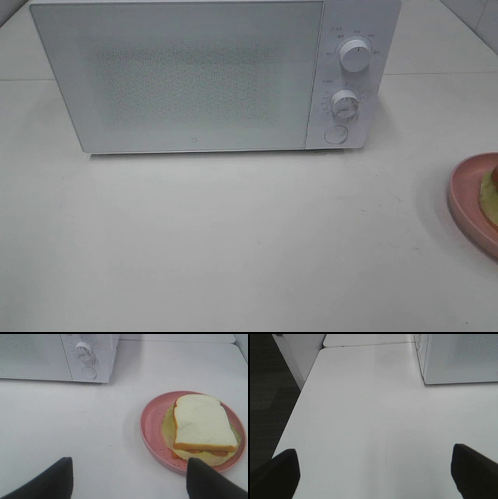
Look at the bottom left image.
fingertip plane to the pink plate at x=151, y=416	32.7 centimetres
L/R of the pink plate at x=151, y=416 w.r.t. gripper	Right
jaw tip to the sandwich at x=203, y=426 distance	29.8 centimetres
